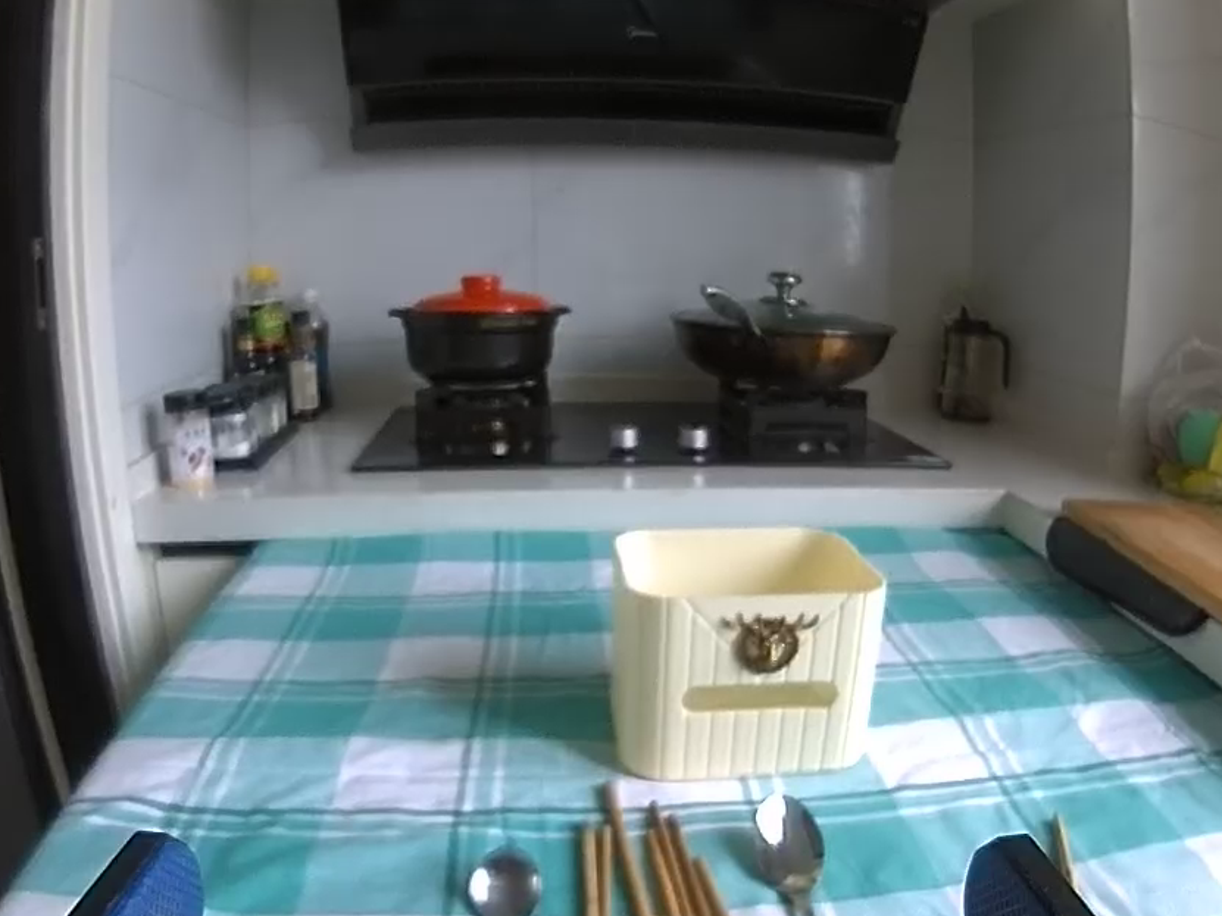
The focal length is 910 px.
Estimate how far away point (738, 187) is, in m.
1.42
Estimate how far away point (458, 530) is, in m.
0.98
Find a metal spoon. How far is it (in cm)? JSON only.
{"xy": [502, 893], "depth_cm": 44.2}
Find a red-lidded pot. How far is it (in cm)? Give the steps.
Position in the image: (478, 335)
Endpoints: (403, 329), (553, 329)
Span in the image = 553 − 403 = 150 px
True span ≈ 20.1 cm
Distance from the camera = focal length × true span ÷ span in the image = 910 × 20.1 ÷ 150 = 121.9 cm
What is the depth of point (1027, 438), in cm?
128.9
